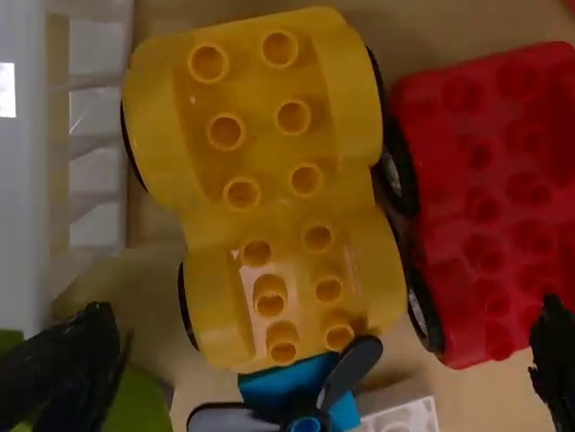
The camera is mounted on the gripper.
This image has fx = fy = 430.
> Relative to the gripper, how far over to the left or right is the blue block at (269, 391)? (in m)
left 0.016
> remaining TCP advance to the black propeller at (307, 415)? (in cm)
0.9
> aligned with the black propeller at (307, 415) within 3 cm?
No
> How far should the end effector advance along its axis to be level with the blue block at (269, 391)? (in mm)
14
